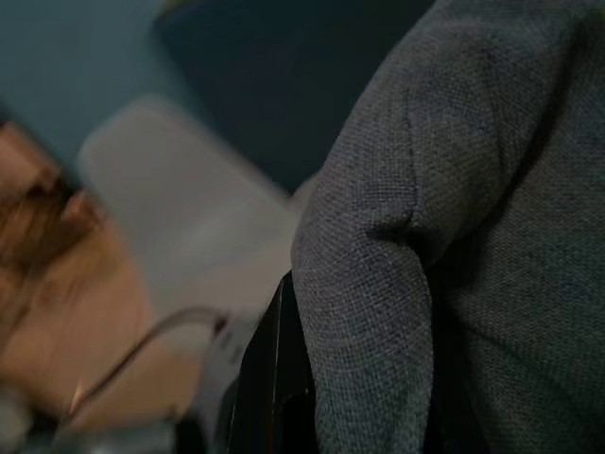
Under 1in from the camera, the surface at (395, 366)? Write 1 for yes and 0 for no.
0
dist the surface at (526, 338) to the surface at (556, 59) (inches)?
2in
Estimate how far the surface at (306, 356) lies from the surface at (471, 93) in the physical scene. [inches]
2in
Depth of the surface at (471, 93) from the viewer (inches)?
3in
